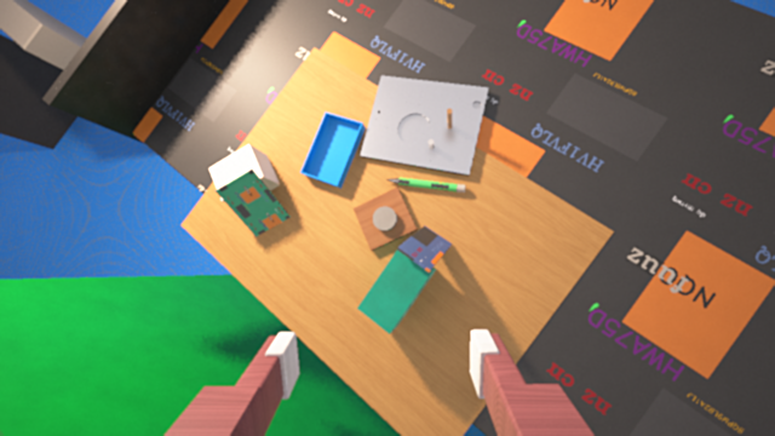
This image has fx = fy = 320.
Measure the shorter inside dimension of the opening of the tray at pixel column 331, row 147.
2.5 in
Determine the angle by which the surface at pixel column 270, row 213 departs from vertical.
50°
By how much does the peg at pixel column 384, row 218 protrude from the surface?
0.4 in
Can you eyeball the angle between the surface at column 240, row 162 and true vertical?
90°
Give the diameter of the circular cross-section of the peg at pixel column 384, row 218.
1.4 in
